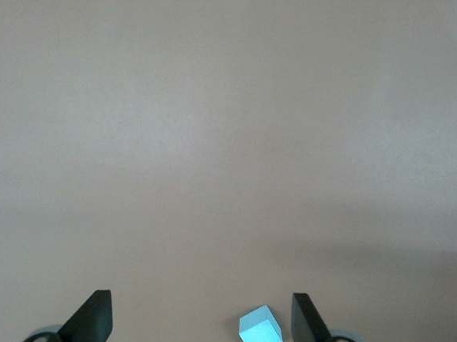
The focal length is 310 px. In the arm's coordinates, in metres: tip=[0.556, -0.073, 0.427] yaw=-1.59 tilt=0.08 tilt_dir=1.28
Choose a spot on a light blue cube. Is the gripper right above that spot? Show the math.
Light blue cube: at (261, 333)
Spot straight below the gripper: (233, 210)
Error right in the picture ≈ 0.050 m
Error up in the picture ≈ -0.220 m
Picture right, in the arm's axes = (cos(yaw), sin(yaw)) = (cos(-1.59), sin(-1.59)) = (-0.019, -1.000)
Picture up, in the arm's axes = (-sin(yaw), cos(yaw)) = (1.000, -0.019)
Move = error right × picture right + error up × picture up = 0.050 × (-0.019, -1.000) + (-0.220) × (1.000, -0.019) = (-0.221, -0.046) m
New position = tip + move = (0.556, -0.073) + (-0.221, -0.046) = (0.335, -0.119) m
Distance to move = √((-0.221)² + (-0.046)²) = 0.226 m
Lined up (within 0.02 m)? 0.226 ≥ 0.02, so no
